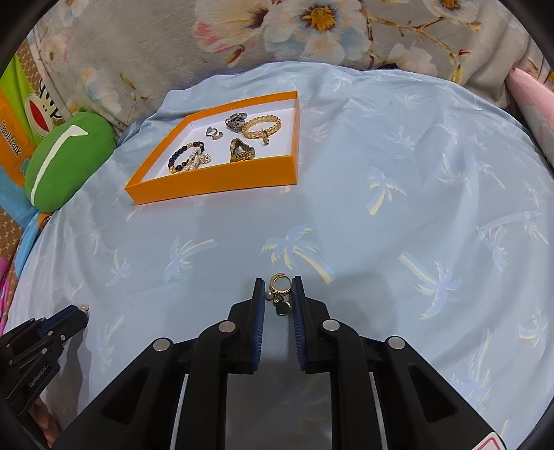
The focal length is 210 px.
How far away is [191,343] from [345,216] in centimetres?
13.2

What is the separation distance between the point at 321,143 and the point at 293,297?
0.587 feet

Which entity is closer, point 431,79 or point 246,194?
point 246,194

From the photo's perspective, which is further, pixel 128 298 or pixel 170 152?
pixel 170 152

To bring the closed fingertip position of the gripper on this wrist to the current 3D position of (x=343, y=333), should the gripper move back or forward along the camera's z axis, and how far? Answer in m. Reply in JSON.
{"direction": "back", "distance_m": 0.057}

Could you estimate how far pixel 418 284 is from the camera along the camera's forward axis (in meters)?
0.110

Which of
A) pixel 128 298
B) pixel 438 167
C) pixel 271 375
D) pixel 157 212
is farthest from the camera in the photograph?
pixel 157 212

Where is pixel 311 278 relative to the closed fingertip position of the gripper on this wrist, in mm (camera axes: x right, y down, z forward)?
(19, -8, 1)

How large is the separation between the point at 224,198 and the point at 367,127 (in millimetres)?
193

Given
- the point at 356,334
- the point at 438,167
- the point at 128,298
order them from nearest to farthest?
the point at 356,334, the point at 128,298, the point at 438,167

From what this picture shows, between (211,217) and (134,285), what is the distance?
93 mm

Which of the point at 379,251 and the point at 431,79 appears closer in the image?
the point at 379,251

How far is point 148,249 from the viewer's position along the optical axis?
175 millimetres

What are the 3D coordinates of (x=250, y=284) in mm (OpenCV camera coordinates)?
(-18, 34, 136)

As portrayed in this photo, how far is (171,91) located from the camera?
379 millimetres

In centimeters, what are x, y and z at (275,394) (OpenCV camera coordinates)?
(-0.2, 8.5, 9.0)

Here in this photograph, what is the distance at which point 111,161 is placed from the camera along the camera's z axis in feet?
1.154

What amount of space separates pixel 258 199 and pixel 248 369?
146mm

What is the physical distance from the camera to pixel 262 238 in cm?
15.8

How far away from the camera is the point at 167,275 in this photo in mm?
153

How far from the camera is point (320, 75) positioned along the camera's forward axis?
29.6cm

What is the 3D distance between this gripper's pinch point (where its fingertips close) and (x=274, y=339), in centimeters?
3.0

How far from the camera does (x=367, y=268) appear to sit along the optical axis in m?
0.126

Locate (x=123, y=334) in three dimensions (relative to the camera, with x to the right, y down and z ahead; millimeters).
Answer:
(-123, 80, 123)

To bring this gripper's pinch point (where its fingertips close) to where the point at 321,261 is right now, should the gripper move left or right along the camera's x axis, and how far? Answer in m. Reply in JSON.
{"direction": "right", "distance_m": 0.027}

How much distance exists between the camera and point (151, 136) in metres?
0.379

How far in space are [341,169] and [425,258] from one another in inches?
4.46
